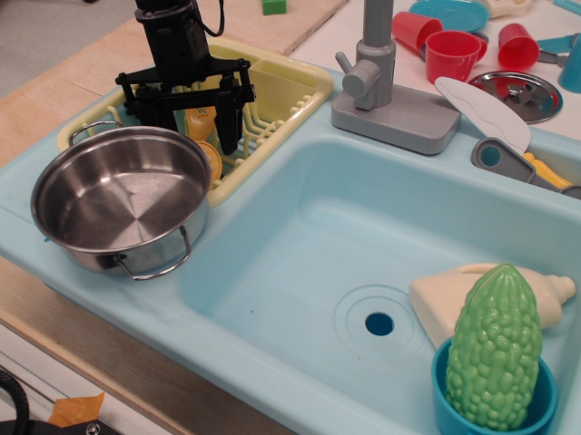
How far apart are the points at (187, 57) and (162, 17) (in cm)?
3.2
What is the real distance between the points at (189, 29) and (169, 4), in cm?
2.4
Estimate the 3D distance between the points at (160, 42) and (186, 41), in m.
0.019
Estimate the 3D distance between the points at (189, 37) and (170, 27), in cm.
1.5
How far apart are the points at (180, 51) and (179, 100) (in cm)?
4.0
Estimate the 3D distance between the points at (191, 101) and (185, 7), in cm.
6.9
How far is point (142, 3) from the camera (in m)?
0.371
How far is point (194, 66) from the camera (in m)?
0.395
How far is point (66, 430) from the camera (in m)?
0.250
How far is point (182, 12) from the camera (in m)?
0.371
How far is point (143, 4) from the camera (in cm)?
37.2
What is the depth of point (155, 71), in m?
0.414
